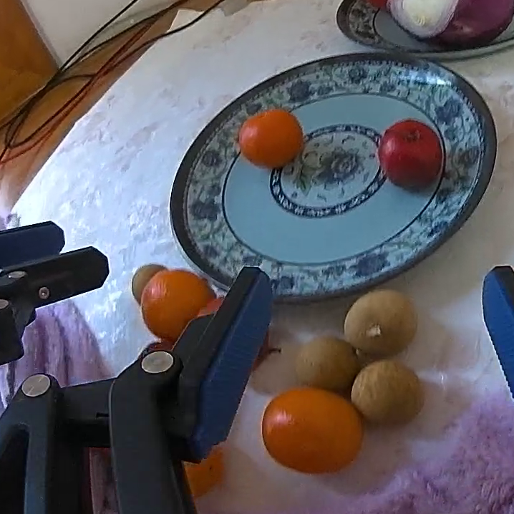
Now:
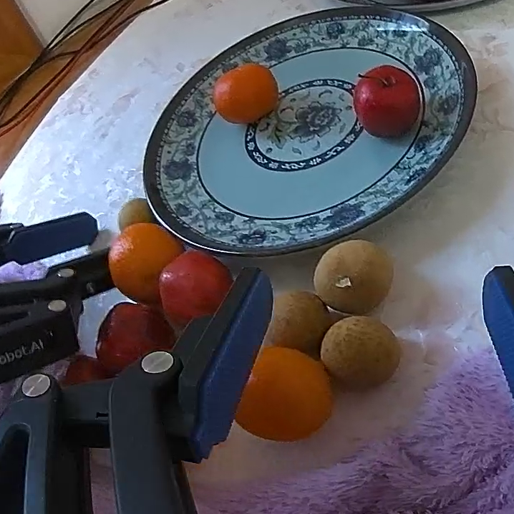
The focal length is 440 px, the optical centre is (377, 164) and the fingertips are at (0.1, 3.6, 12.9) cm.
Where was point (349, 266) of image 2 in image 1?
[377, 316]
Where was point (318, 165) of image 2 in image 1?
[343, 213]
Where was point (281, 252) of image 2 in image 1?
[311, 300]
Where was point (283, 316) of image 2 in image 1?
[316, 361]
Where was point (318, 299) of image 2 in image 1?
[348, 345]
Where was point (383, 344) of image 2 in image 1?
[409, 386]
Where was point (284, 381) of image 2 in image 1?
[315, 418]
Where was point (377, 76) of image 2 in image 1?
[403, 130]
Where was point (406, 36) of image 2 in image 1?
[427, 85]
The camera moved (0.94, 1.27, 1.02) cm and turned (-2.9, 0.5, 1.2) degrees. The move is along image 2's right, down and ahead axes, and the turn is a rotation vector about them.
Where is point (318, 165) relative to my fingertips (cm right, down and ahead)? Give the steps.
Same point in image 1: (343, 213)
Lens distortion: small
Without the rotation = (343, 213) rotated by (2.9, -0.5, -1.2) degrees = (340, 191)
Parallax in y = 191 − 165 = 26 px
Pixels from centre = 191 − 164 = 27 px
Depth = (focal length × move down − pixels from centre × move ahead) ÷ parallax = (440 × 1.27 − 27 × 1.02) ÷ 26 = (558.8 − 27.54) ÷ 26 = 531.26 ÷ 26 = 20.4 cm
Right of the camera = (x − centre x) × depth ÷ focal length = (318 − 377) × 20.4 ÷ 440 = -2.7 cm
Down from the camera = (y − centre y) × depth ÷ focal length = (165 − 164) × 20.4 ÷ 440 = 0.0 cm
Offset = (right, down, depth) − fingertips = (-2.7, 0.0, 20.4) − (0.1, 3.6, 12.9) = (-2.8, -3.6, 7.5) cm
Between the fingers? no
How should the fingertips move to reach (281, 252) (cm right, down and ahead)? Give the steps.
Same point in image 1: (311, 300)
Lens distortion: small
Without the rotation = (311, 300) rotated by (2.9, -0.5, -1.2) degrees = (311, 277)
Parallax in x = 311 − 281 = 30 px
Pixels from centre = 311 − 377 = -66 px
Depth = (focal length × move right − pixels from centre × move ahead) ÷ parallax = (440 × 0.94 − (-66) × 1.02) ÷ 30 = (413.6 − (-67.32)) ÷ 30 = 480.92 ÷ 30 = 16.0 cm
Right of the camera = (x − centre x) × depth ÷ focal length = (281 − 377) × 16.0 ÷ 440 = -3.5 cm
Down from the camera = (y − centre y) × depth ÷ focal length = (252 − 164) × 16.0 ÷ 440 = 3.2 cm
Offset = (right, down, depth) − fingertips = (-3.5, 3.2, 16.0) − (0.1, 3.6, 12.9) = (-3.6, -0.4, 3.1) cm
Between the fingers? no
